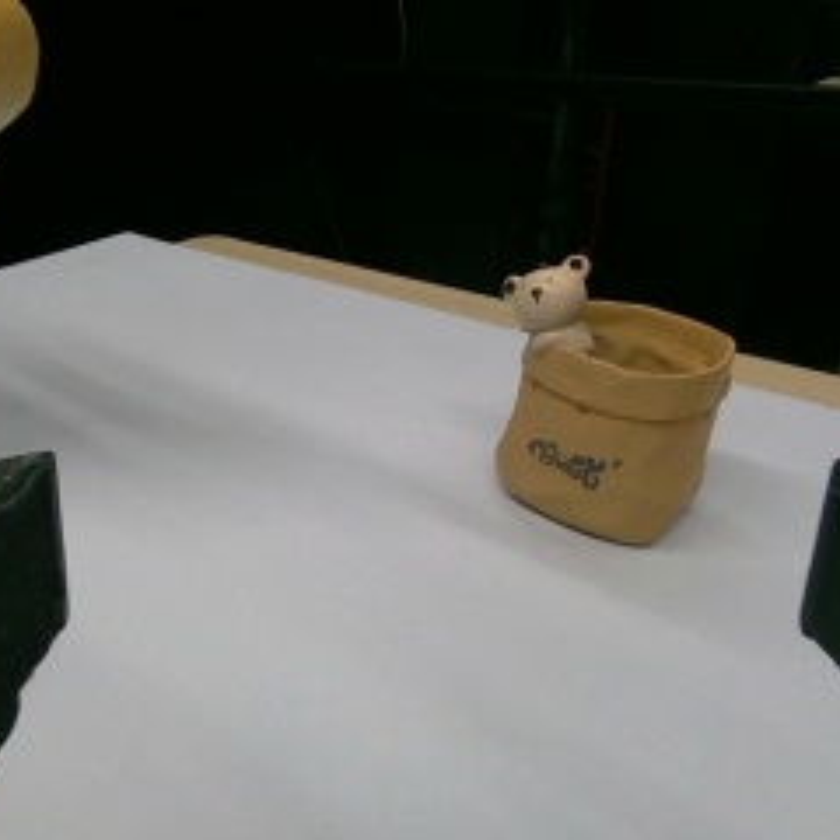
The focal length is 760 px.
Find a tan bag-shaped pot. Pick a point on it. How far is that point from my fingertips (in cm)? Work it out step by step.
Where the fingertips would meet: at (416, 464), depth ≈ 11.2 cm
Tan bag-shaped pot: at (600, 449), depth ≈ 28.7 cm
Ahead = object depth - fingertip depth = 28.7 - 11.2 = 17.5 cm
Right of the fingertips ≈ 8.3 cm
Down from the fingertips ≈ 0.5 cm
Distance = √(ahead² + right² + down²) = √(17.5² + 8.3² + 0.5²) = 19.4 cm
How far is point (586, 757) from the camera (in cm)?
21.8
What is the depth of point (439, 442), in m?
0.377
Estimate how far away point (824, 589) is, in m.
0.084
